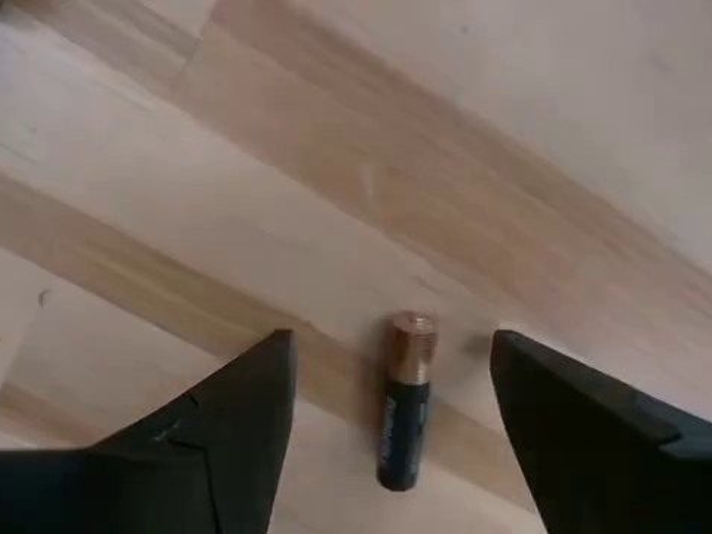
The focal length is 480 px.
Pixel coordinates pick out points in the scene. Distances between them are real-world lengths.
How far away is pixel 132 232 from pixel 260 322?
33 mm

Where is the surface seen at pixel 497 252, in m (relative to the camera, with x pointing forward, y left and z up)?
(0.108, -0.032, 0.003)

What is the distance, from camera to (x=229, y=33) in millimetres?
89

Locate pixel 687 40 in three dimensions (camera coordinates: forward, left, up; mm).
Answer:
(95, -66, 45)

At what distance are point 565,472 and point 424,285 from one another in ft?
0.15

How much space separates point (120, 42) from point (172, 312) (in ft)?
0.18

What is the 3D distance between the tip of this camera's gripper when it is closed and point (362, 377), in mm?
14

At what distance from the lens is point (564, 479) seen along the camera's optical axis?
0.08 metres

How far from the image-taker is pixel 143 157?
95 mm

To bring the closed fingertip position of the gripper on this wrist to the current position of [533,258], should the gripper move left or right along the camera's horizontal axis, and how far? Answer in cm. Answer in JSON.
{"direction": "right", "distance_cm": 3.0}

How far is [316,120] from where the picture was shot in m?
0.10

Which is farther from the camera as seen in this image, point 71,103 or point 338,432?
point 338,432

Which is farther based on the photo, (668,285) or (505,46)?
(668,285)

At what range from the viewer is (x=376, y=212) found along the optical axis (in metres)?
0.10

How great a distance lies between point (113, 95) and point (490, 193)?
0.08m

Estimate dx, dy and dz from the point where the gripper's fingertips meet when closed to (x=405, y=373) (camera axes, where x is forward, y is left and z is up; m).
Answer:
(0.001, -0.001, -0.005)

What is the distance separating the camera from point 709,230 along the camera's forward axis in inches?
4.30

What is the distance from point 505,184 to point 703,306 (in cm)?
6.1

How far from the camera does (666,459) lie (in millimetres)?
56

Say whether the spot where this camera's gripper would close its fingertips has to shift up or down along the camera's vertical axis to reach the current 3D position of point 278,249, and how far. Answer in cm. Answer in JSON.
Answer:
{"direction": "up", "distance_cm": 2.2}

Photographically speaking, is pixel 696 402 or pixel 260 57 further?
pixel 696 402

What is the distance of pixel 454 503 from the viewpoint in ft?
0.43

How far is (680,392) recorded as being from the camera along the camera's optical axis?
12.5 cm

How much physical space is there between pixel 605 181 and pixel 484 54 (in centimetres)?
3.9

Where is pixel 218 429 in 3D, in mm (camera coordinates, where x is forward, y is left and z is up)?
(62, 18, -21)
